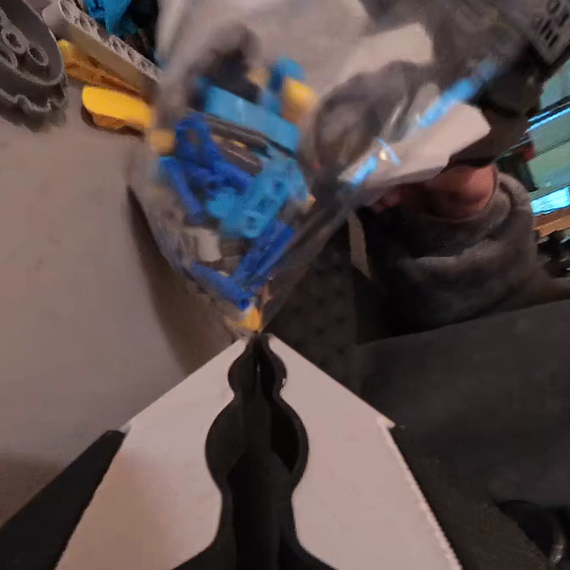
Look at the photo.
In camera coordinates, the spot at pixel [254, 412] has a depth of 7.5 in.
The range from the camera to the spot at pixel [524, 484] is 8.4 in.
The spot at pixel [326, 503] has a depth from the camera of 2.8 in.
